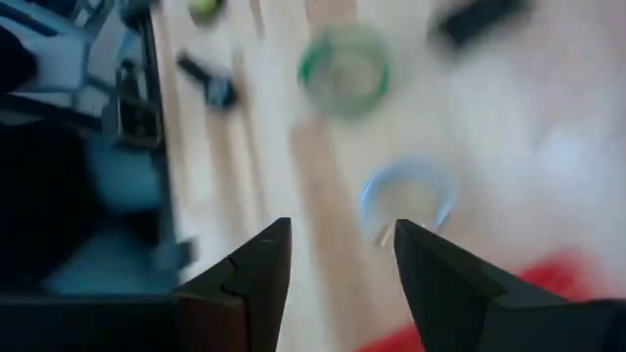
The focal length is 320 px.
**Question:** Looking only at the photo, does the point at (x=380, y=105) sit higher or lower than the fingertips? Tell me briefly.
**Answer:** In the photo, the point at (x=380, y=105) appears higher than the fingertips.

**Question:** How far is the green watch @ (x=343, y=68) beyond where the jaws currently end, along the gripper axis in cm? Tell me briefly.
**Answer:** About 18.9 centimetres.

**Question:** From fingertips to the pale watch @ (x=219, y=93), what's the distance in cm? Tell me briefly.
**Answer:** 23.6 centimetres in a straight line.

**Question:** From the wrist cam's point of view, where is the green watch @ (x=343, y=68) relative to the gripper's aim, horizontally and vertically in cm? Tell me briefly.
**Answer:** 1.5 centimetres right and 4.7 centimetres up should do it.

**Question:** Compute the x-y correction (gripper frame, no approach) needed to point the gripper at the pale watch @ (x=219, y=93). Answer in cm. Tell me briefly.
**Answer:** Go 9.9 centimetres left and 2.4 centimetres up.

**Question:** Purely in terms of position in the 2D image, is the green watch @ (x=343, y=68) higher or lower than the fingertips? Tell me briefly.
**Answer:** In the 2D image, the green watch @ (x=343, y=68) appears higher than the fingertips.

